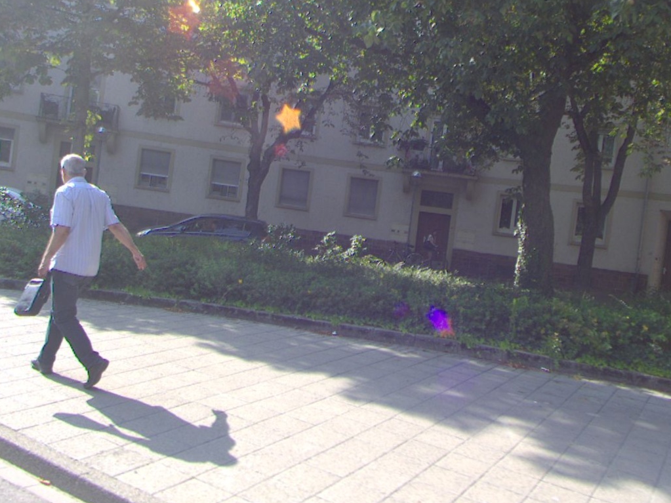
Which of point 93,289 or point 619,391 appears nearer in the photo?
point 93,289

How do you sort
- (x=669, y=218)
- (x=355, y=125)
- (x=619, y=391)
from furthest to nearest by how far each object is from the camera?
(x=355, y=125) > (x=669, y=218) > (x=619, y=391)

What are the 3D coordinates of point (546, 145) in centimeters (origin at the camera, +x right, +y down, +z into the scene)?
(397, -193, 1211)

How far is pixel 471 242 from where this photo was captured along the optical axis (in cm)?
2701

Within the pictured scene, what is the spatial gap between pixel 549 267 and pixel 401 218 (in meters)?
15.5

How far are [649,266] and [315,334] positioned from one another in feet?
68.9

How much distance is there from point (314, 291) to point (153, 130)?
828 inches

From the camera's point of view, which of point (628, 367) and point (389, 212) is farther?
point (389, 212)

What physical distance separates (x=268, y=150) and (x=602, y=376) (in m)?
22.3

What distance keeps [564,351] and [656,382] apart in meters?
0.96

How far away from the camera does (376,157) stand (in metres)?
27.7

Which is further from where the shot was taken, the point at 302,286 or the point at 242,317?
the point at 302,286

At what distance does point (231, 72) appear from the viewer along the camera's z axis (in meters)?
12.4

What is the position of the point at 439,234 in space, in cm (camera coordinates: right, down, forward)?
(442, -71, 2756)

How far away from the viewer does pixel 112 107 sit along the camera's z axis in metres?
26.9

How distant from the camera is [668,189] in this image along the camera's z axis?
24.6 meters

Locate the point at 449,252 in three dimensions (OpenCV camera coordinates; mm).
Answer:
(4785, 28, 27220)

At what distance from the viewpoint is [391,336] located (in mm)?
7700

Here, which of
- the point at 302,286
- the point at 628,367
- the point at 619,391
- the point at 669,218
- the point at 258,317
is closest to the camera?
the point at 619,391

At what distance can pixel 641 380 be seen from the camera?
22.5ft

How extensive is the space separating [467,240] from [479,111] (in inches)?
600

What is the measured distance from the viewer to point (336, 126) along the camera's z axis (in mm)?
27753

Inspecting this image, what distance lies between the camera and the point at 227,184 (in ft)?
91.9
